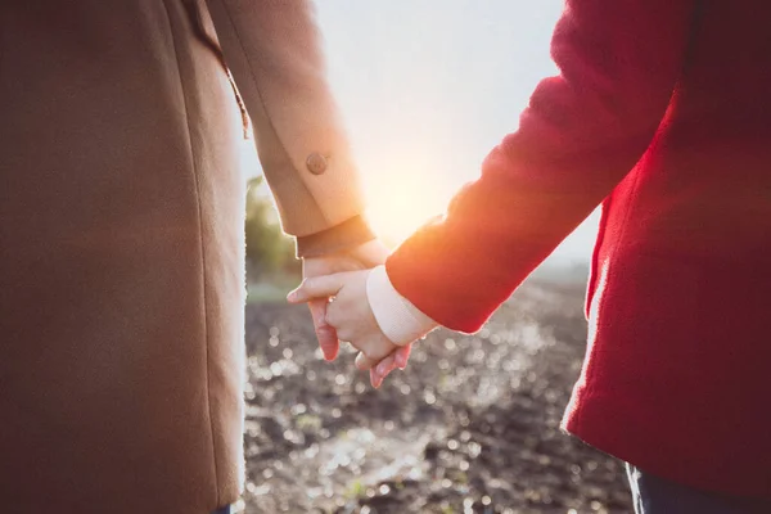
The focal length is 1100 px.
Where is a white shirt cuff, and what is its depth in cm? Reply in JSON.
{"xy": [395, 310], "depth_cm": 103.2}
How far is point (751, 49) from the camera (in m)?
0.848
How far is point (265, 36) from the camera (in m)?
1.075
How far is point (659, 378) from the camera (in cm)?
87.0
